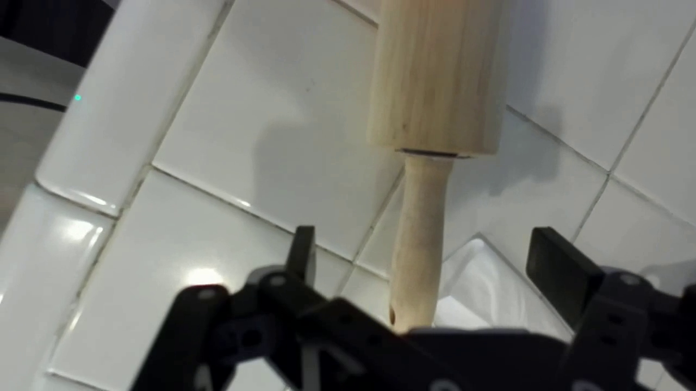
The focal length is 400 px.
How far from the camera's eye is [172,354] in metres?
0.09

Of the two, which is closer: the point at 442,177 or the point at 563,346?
the point at 563,346

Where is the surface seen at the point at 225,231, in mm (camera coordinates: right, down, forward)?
(-62, 17, 197)

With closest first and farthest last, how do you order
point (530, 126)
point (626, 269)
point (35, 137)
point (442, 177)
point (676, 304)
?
point (676, 304)
point (442, 177)
point (530, 126)
point (626, 269)
point (35, 137)

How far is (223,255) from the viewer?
19.9cm

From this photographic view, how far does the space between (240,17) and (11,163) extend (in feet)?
3.29

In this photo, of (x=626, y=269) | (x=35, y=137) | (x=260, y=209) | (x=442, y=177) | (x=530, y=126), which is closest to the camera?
(x=442, y=177)

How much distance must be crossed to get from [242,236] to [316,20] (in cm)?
11.1

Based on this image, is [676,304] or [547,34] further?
[547,34]

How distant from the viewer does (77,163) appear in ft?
0.59

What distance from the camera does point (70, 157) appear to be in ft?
0.59

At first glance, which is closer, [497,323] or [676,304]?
[676,304]

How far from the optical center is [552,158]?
22.4cm

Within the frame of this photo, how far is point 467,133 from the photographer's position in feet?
0.50

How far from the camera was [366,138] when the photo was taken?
203 mm

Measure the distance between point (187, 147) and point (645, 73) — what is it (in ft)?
0.83

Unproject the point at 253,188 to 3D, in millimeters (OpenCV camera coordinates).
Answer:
(-47, -4, 197)

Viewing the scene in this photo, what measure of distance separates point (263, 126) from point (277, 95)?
17 mm

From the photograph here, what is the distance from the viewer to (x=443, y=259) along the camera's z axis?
8.67 inches

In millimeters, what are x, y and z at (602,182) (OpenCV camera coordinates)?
(147, -8, 232)

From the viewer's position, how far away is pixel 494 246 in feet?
0.74

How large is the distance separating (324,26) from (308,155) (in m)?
0.06

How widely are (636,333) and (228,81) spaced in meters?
0.18
